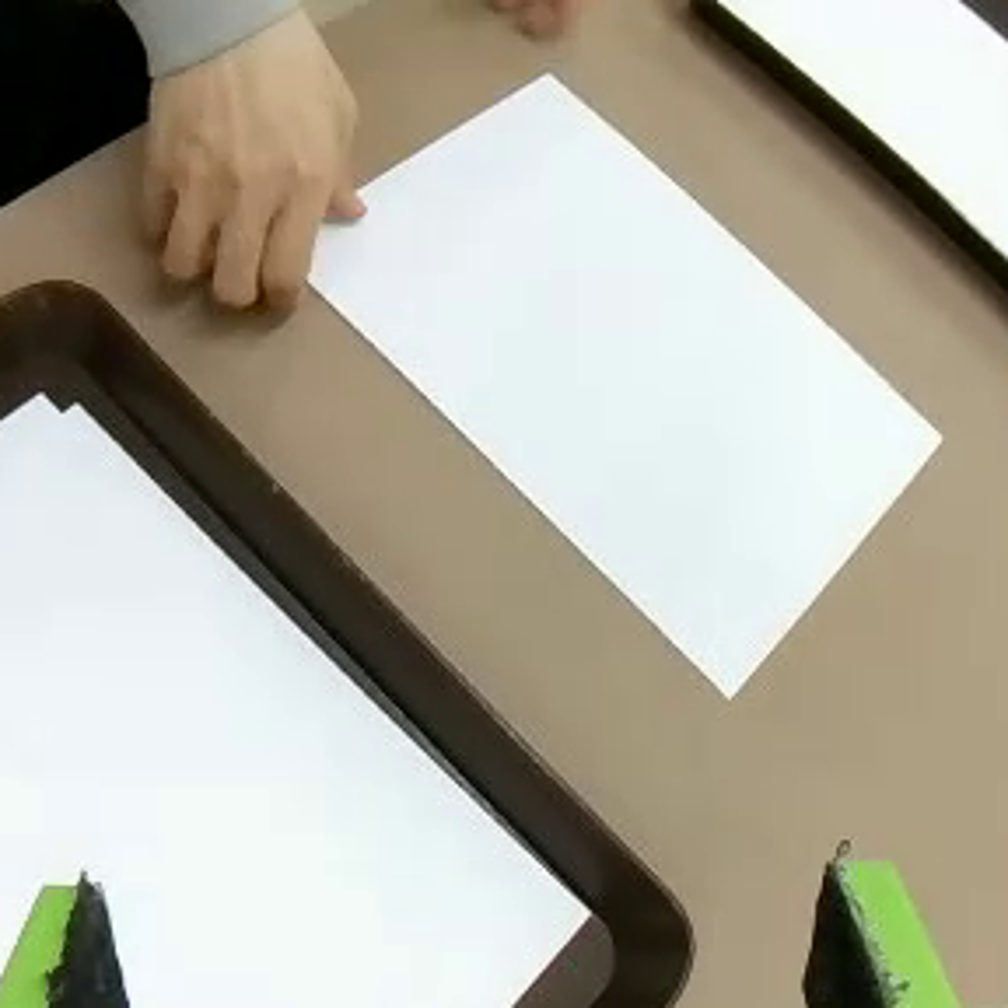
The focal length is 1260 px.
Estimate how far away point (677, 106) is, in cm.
69.7
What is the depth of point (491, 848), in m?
0.48
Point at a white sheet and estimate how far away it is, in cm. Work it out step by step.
Pixel: (614, 348)
Endpoints: (422, 154), (837, 570)
Size in the image = √((837 − 422)² + (570 − 154)²) = 588 px
Physical size ≈ 29.5 cm
Depth = focal length × physical size / size in the image = 1260 × 29.5 / 588 = 63.2 cm
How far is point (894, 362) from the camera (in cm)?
65.5
